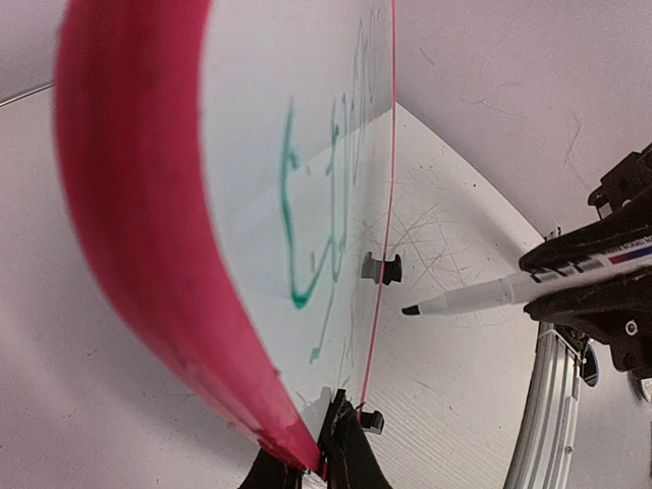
Where along the depth axis is the marker near (479, 295), counting from the camera? Round it. Tell me briefly. Depth: 4 inches.
Where along the depth axis is the surface at (592, 176), counting from the camera? Round it. Tell me briefly. Depth: 21 inches.
Where along the depth axis is the surface at (381, 422), counting from the camera? Round it. Tell me briefly. Depth: 10 inches.
Where along the depth axis is the surface at (424, 287), counting from the camera? Round it. Tell me briefly. Depth: 15 inches.
